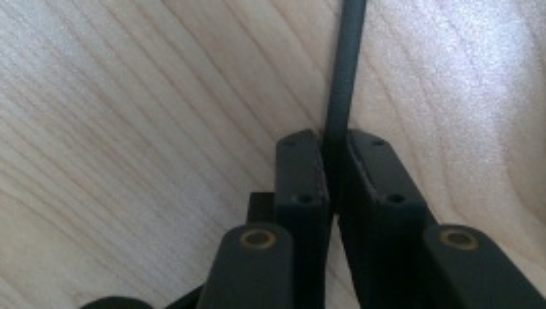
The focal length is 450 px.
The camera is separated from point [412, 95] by 0.100m.
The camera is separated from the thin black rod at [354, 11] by 0.094m.
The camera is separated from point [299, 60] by 0.099m.
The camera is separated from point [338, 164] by 0.090m.
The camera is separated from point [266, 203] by 0.085m.
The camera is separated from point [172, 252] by 0.118m.
